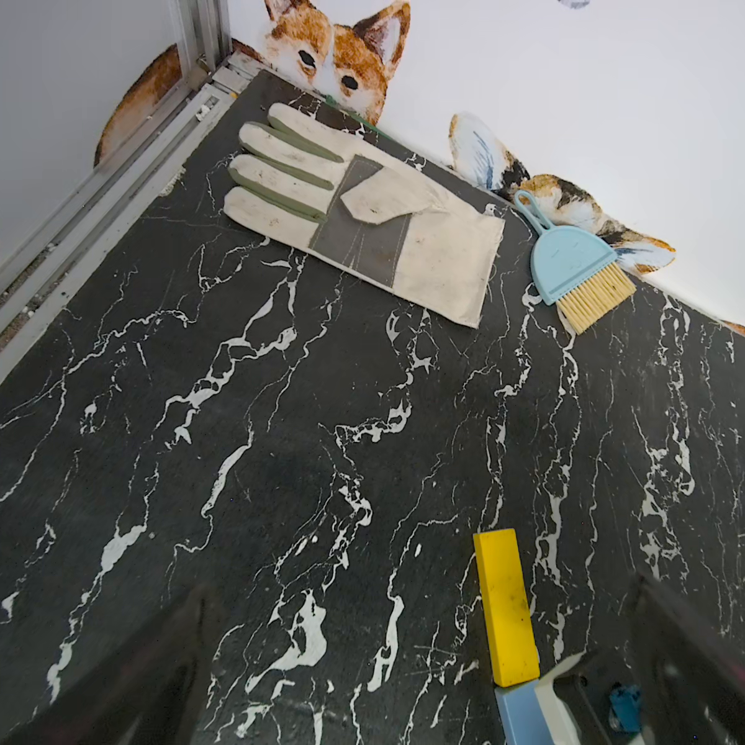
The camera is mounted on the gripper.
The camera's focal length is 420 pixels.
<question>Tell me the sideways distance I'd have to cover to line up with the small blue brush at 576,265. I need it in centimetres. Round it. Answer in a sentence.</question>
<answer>The lateral move that lines the hand up with the small blue brush at 576,265 is 16 cm to the right.</answer>
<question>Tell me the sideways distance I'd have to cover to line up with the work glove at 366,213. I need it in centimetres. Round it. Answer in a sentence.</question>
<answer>The lateral move that lines the hand up with the work glove at 366,213 is 6 cm to the left.</answer>
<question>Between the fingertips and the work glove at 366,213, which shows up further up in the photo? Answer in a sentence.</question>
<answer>In the photo, the work glove at 366,213 appears further up.</answer>
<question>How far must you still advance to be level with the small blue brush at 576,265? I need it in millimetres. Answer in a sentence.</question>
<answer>The remaining forward travel before the fingers are even with the small blue brush at 576,265 is 378 mm.</answer>
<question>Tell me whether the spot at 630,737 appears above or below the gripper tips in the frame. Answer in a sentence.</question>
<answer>In the frame, the spot at 630,737 is below the gripper tips.</answer>
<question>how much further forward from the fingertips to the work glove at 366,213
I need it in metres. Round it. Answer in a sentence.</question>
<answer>The approach-axis offset between the TCP and the work glove at 366,213 is 0.34 m.</answer>
